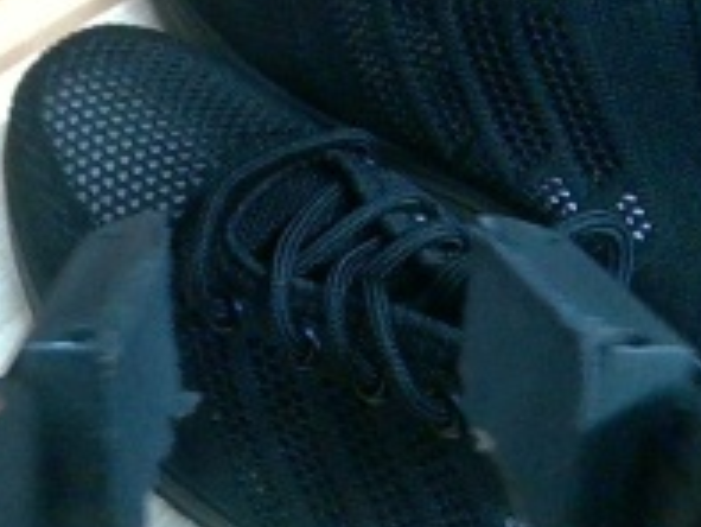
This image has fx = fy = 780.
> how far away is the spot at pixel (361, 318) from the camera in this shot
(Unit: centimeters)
The spot at pixel (361, 318) sits about 16.4 centimeters away.
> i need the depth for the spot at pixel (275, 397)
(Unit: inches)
Around 6.8 inches.
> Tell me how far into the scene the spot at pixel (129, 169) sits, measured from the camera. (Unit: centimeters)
The camera is 19.4 centimeters from the spot at pixel (129, 169).
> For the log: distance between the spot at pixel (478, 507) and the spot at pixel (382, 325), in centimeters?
Somewhere around 4.2 centimeters.
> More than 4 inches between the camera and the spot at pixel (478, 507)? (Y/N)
Y
